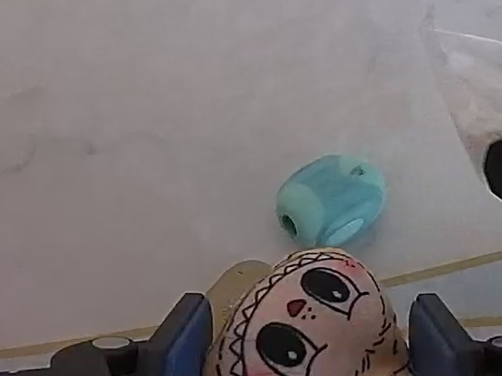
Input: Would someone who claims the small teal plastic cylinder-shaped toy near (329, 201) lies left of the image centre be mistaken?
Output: yes
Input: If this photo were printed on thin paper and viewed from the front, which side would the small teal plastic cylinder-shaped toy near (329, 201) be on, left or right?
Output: right
